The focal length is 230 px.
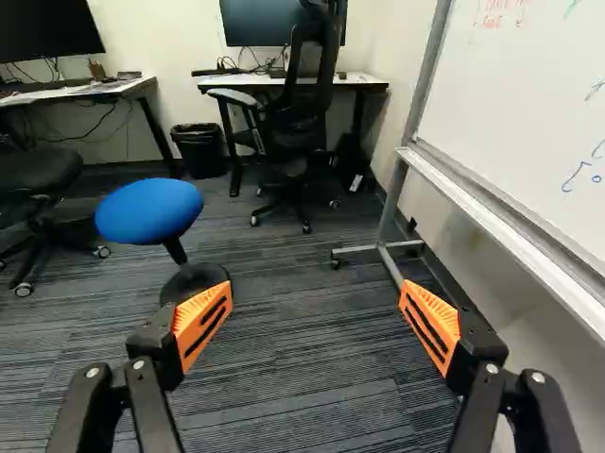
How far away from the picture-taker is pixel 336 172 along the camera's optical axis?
2204 mm

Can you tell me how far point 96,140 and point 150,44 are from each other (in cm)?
96.4

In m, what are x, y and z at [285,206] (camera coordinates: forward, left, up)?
(1.761, 0.202, 0.243)

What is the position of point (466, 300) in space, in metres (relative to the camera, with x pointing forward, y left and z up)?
(1.042, -0.728, -0.297)

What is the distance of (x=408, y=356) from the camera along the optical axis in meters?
0.939

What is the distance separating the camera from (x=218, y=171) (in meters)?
2.074

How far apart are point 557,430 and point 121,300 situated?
148.5 centimetres

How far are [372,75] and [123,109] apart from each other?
6.735 feet

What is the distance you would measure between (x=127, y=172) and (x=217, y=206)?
3.652 feet

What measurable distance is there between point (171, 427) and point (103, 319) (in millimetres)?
1362

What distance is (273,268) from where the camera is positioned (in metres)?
1.288

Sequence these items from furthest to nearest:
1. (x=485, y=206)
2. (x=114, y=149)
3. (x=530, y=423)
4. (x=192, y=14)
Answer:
(x=114, y=149) → (x=192, y=14) → (x=485, y=206) → (x=530, y=423)

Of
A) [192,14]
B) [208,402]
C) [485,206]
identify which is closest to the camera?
[485,206]

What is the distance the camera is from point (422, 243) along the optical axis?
131.3 centimetres

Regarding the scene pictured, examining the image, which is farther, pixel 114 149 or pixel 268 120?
pixel 114 149

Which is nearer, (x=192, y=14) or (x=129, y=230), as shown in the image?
(x=129, y=230)

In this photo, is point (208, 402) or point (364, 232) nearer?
point (208, 402)

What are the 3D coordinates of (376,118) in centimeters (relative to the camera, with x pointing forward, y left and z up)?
(179.5, -52.8, 95.4)

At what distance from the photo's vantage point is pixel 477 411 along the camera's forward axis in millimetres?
85

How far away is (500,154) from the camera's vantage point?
53.3 centimetres

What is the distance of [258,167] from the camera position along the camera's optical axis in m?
2.281

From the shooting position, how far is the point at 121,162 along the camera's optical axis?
2.095 m

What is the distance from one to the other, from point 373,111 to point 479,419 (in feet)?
6.937
